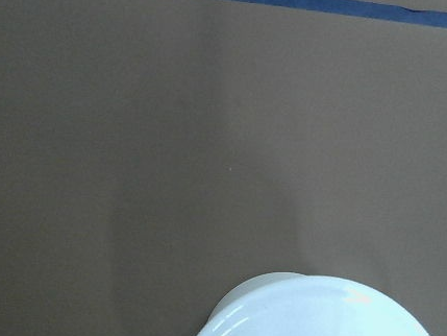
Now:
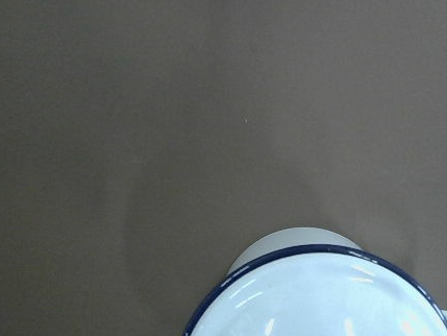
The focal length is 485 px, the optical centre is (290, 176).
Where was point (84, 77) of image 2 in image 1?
[79, 127]
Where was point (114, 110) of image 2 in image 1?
[105, 158]
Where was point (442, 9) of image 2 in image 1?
[415, 68]
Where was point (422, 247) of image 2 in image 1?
[395, 291]
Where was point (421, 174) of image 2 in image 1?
[395, 222]
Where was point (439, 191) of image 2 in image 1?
[411, 238]
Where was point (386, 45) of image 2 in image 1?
[362, 100]
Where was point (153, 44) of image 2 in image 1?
[144, 97]
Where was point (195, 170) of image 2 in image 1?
[181, 216]
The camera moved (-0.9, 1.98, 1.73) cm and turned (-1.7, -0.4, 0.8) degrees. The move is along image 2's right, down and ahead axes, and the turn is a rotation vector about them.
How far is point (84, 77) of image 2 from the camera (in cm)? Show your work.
Same point in image 1: (79, 127)
Lens distortion: small
Corrected for the turn = (79, 127) rotated by (1.7, 0.4, -0.8) degrees = (82, 116)
Shift in y = 116 - 77 = 39 px
Pixels from centre = 116 - 176 = -60 px
Depth = (focal length · move down - pixels from centre · move ahead) / shift = (485 · 1.98 - (-60) · 1.73) / 39 = (960.3 - (-103.8)) / 39 = 1064.1 / 39 = 27.3 cm
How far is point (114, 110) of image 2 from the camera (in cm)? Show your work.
Same point in image 1: (105, 158)
Lens distortion: small
Corrected for the turn = (105, 158) rotated by (1.7, 0.4, -0.8) degrees = (108, 146)
Shift in y = 146 - 110 = 36 px
Pixels from centre = 146 - 176 = -30 px
Depth = (focal length · move down - pixels from centre · move ahead) / shift = (485 · 1.98 - (-30) · 1.73) / 36 = (960.3 - (-51.9)) / 36 = 1012.2 / 36 = 28.1 cm
